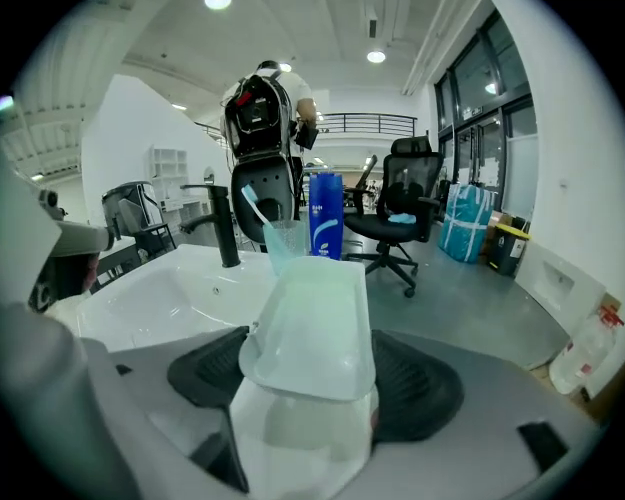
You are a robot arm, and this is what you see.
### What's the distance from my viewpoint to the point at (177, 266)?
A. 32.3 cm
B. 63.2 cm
A.

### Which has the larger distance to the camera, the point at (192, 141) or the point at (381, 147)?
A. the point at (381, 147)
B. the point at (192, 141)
A.

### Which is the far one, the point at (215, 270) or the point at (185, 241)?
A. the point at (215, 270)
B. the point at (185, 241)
B.

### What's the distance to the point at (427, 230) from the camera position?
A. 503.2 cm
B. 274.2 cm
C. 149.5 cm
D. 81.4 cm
D.

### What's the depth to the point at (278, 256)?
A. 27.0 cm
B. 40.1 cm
A.

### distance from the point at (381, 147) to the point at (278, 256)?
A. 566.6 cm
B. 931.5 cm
A.

